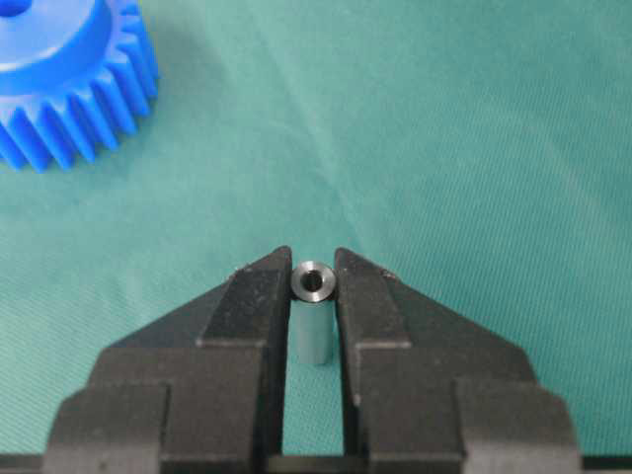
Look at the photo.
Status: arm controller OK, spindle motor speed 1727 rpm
- Please tell me the depth of the surface at (577, 405) as seen from the camera. Measure in cm. A rough figure will do. Answer in JSON.
- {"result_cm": 19}
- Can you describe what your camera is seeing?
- My dark gripper fingers are around a small silvery cylinder on a green surface, with part of a blue gear in the upper left corner.
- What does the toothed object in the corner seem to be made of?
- It seems to be made of plastic.
- Let me know the depth of the surface at (184, 117). Measure in cm. A rough figure will do. Answer in JSON.
- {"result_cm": 25}
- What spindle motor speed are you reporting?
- 1727 rpm
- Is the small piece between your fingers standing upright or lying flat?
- Standing upright
